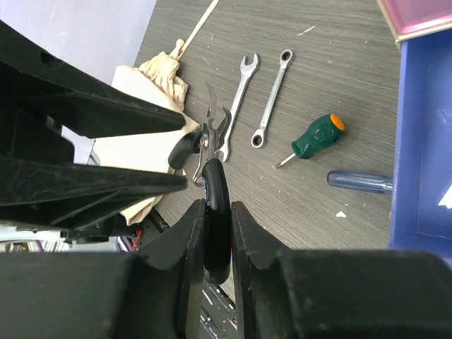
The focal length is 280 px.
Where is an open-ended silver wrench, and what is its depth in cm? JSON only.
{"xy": [259, 137], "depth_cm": 39.6}
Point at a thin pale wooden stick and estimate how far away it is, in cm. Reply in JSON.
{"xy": [207, 10], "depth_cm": 50.0}
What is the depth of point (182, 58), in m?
0.535
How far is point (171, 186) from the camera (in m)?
0.161
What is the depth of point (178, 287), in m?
0.054
